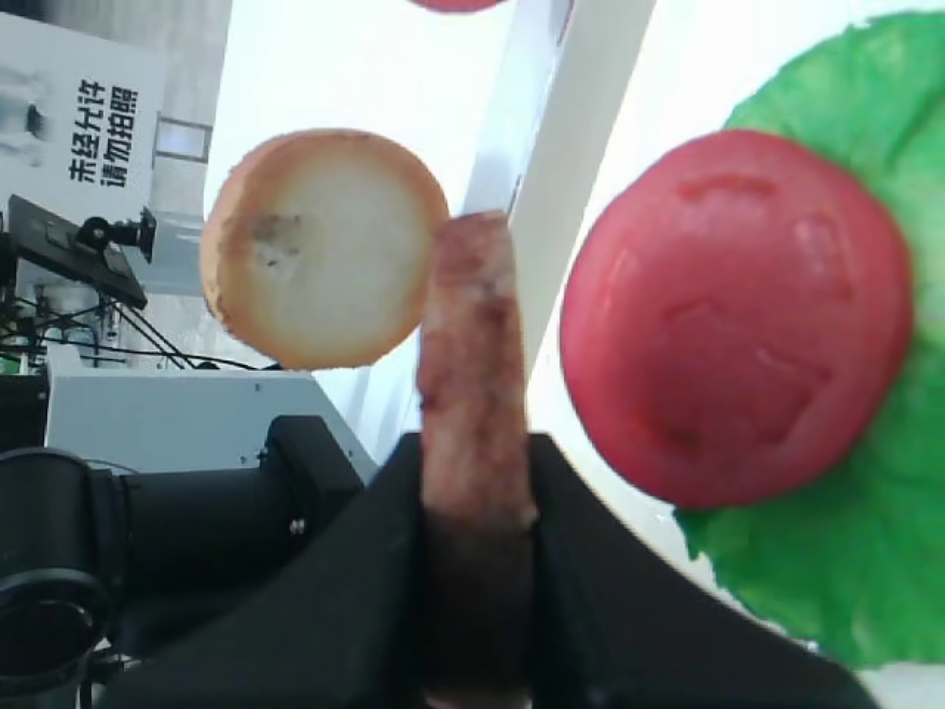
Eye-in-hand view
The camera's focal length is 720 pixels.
Suppose a robot must pull the tomato slice seen at column 736, row 309, not push it, so it lines up with the image centre. Which side of the tomato slice seen at column 736, row 309 should the gripper hold, right or left?
Left
Rotating the image by a full turn, which half holds the green leaf seen at column 837, row 560, right or left?
Right
